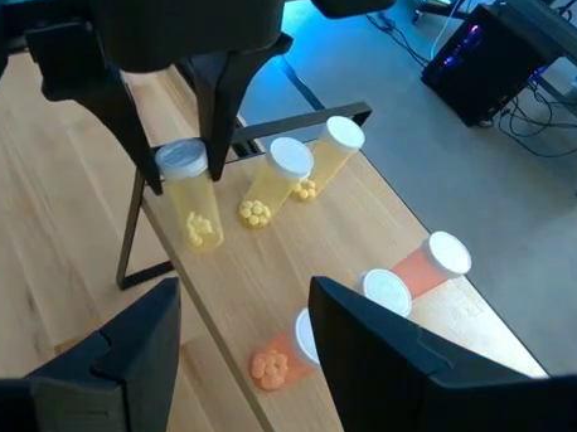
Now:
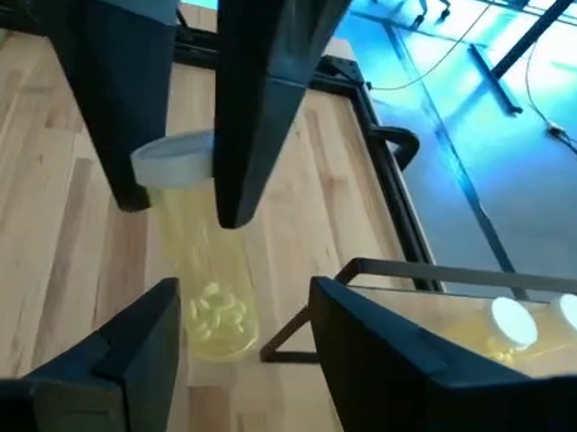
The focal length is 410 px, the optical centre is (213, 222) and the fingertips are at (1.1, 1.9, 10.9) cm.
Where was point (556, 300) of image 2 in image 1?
[324, 124]
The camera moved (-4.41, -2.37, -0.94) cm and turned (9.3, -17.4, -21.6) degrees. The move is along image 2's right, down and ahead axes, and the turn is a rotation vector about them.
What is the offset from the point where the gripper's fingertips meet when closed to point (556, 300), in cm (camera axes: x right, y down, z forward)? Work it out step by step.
In image 1: (324, 124)
Lens distortion: small
Without the rotation = (324, 124) rotated by (-9.3, 17.4, 21.6) degrees = (489, 261)
Disparity in x = 489 - 556 = -67 px
Pixels from centre = 489 - 213 = 276 px
Depth = (focal length * move right - pixels from centre * move ahead) / disparity = (410 * (-4.41) - 276 * (-0.94)) / (-67) = (-1808.1 - (-259.44)) / (-67) = -1548.66 / (-67) = 23.1 cm
Right of the camera ≈ 19.6 cm
Down from the camera ≈ 4.4 cm
Offset = (right, down, depth) - fingertips = (19.6, 4.4, 23.1) - (1.1, 1.9, 10.9) = (18.5, 2.5, 12.2) cm
If I closed now, would that point be between the fingertips? no
